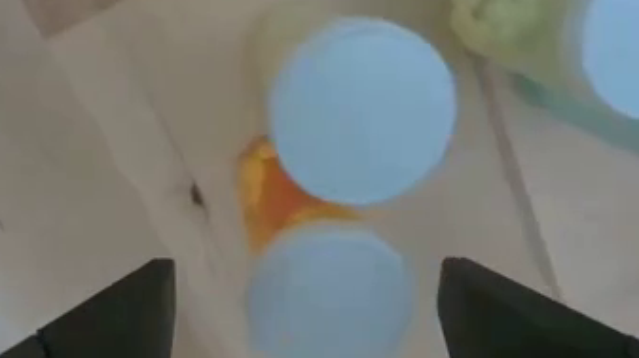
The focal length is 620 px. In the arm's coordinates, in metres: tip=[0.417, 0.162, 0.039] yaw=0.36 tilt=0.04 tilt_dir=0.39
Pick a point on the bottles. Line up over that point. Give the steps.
Bottles: at (361, 110)
Where the gripper would land: (313, 280)
Gap right in the picture ≈ 0.004 m
Gap up in the picture ≈ 0.034 m
Picture right, in the arm's axes = (cos(yaw), sin(yaw)) = (cos(0.36), sin(0.36)) = (0.936, 0.352)
Picture up, in the arm's axes = (-sin(yaw), cos(yaw)) = (-0.352, 0.936)
Move = gap right · picture right + gap up · picture up = 0.004 · (0.936, 0.352) + 0.034 · (-0.352, 0.936) = (-0.008, 0.033) m
Goal = tip + move = (0.417, 0.162) + (-0.008, 0.033) = (0.409, 0.195) m
Distance to move = √((-0.008)² + 0.033²) = 0.034 m
Lined up already (within 0.02 m)? 0.034 ≥ 0.02, so no
